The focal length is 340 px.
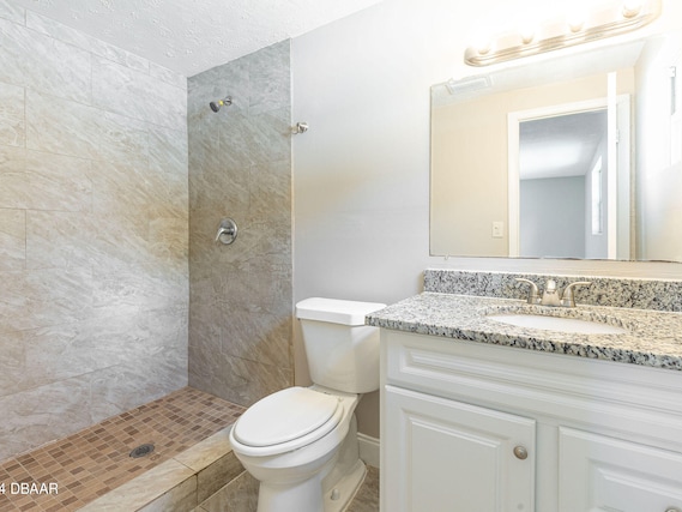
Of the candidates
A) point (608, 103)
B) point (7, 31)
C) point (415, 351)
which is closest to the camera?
point (415, 351)

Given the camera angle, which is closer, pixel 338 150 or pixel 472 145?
pixel 472 145

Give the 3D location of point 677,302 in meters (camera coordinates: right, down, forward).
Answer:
(1.05, 0.15, 1.05)

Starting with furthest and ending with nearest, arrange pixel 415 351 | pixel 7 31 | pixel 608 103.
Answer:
pixel 7 31 → pixel 608 103 → pixel 415 351

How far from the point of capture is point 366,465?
165cm

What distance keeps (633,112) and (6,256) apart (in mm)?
2637

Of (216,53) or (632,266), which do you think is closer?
(632,266)

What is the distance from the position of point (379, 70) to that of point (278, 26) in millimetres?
611

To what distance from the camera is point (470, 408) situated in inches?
35.6

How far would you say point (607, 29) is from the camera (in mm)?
1143

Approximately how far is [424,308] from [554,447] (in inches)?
19.5

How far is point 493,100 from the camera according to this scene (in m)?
1.37

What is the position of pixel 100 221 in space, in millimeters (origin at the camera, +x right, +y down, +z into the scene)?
(-1344, -194, 1924)

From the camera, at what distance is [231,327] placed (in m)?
2.13

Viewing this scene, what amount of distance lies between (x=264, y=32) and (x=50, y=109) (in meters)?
1.14

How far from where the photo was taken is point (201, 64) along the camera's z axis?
214 cm

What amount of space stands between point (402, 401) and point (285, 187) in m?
1.29

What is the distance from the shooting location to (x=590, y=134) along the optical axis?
4.00 ft

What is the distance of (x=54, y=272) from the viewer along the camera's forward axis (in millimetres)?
1760

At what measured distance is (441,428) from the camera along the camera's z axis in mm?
945

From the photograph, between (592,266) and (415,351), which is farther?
(592,266)

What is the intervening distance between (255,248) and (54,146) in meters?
1.11

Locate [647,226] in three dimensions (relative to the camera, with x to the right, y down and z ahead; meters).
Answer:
(1.03, -0.10, 1.14)
